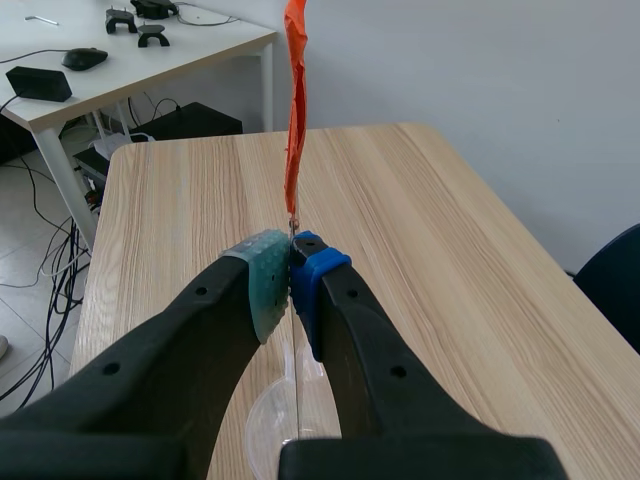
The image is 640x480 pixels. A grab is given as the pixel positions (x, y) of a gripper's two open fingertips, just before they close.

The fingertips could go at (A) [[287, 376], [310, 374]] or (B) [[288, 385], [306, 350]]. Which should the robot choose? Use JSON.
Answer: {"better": "A", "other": "slips"}

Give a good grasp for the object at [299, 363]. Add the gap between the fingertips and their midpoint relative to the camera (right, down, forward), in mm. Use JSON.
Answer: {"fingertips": [[281, 368], [313, 368]], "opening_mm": 32, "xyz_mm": [-29, 132, 398]}

